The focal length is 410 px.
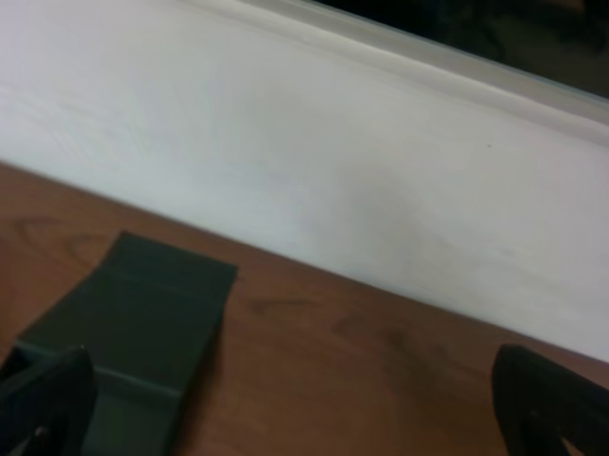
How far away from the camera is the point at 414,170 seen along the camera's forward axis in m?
0.553

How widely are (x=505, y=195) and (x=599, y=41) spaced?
219 millimetres

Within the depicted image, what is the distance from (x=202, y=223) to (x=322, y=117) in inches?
12.09

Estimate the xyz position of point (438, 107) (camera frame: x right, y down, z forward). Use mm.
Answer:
(156, -141, 485)

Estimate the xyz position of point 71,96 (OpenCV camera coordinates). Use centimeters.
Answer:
(-34.5, -19.5, 59.2)

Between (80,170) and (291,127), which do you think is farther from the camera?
(80,170)

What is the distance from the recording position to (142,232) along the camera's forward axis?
67.7 centimetres

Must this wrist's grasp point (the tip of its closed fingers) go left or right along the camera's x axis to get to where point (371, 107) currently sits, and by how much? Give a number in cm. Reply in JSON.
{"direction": "right", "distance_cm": 8.5}

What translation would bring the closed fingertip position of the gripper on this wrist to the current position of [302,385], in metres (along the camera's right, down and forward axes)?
(0.001, 0.187, 0.484)

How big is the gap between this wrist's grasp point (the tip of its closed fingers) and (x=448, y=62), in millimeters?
458

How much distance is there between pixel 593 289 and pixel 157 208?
2.304 feet

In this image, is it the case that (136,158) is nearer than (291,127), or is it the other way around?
(291,127)

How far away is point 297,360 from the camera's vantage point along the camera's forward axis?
23.63 inches

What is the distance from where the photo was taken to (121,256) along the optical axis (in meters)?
0.636

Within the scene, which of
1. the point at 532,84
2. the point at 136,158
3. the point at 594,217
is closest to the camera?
the point at 532,84

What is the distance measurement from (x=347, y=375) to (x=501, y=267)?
28.5 cm

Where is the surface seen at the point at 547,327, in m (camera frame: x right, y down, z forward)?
(0.407, 0.167, 0.704)

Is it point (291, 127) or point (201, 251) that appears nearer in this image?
point (291, 127)

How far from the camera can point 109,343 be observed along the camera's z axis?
0.491 meters

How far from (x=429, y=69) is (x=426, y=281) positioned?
36.1cm

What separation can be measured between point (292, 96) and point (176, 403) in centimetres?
38.8

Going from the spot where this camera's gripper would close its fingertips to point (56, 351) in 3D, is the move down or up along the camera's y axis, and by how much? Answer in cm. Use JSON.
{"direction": "down", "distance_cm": 10.6}

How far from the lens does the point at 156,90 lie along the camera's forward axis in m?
0.553

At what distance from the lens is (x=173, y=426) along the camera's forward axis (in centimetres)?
44.6

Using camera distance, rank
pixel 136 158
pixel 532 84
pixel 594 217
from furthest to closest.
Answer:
1. pixel 136 158
2. pixel 594 217
3. pixel 532 84

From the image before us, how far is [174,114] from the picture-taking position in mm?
574

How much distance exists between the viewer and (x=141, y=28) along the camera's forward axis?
0.498 m
